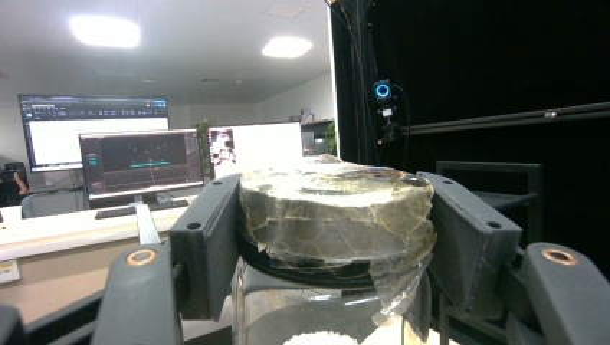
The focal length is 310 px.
Question: Pick the farther one: the point at (38, 155) or the jar at (338, 237).
Options: the point at (38, 155) | the jar at (338, 237)
Answer: the point at (38, 155)

Question: Find the distance between the point at (466, 89) and the camera.
Options: 100 centimeters | 159 centimeters
Answer: 100 centimeters

Question: Length of the straight line joining the point at (466, 89) and the jar at (338, 237)?
Options: 51 centimeters | 24 centimeters | 237 centimeters | 110 centimeters
Answer: 110 centimeters

Question: How far off is the point at (284, 199) from the point at (248, 145)?
Options: 94 centimeters | 385 centimeters | 191 centimeters
Answer: 191 centimeters

